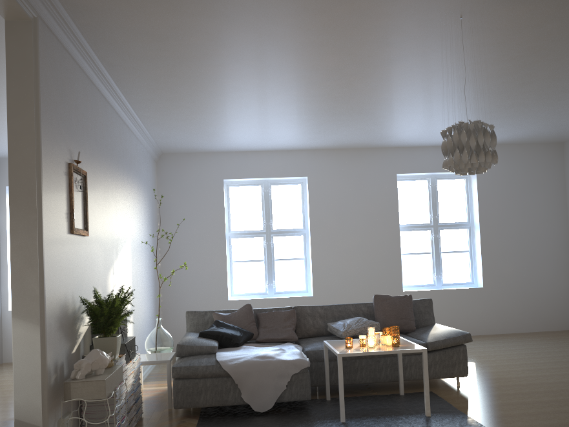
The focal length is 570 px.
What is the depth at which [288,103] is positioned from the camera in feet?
19.1

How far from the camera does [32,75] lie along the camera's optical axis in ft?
10.6

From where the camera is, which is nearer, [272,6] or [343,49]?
[272,6]

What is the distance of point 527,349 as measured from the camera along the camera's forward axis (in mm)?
6908

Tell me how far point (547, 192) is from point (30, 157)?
7.54m

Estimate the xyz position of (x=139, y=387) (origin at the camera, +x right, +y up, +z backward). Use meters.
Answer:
(-1.17, -1.40, -4.56)

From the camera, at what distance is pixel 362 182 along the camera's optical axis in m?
8.32

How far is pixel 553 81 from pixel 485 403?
308 cm

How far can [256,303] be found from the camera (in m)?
8.04

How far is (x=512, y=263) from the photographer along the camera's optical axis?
8.39 m

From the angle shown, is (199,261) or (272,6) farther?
(199,261)

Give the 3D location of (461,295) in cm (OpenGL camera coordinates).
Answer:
(258, -120, -829)

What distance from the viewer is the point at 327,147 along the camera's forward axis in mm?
8174

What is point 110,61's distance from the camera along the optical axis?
4.43m

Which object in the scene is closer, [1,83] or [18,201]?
[18,201]

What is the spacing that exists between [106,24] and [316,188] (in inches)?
190

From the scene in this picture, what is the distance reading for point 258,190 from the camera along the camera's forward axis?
8.44 meters

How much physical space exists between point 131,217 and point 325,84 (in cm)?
242

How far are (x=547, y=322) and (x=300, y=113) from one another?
504 centimetres

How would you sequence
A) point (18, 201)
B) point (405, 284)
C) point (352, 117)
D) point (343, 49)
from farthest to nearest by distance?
point (405, 284) → point (352, 117) → point (343, 49) → point (18, 201)

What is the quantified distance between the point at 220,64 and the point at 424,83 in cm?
195

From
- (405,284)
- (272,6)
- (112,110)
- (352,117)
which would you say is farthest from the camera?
(405,284)

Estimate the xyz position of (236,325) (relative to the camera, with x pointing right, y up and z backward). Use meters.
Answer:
(-0.47, -1.09, -5.56)
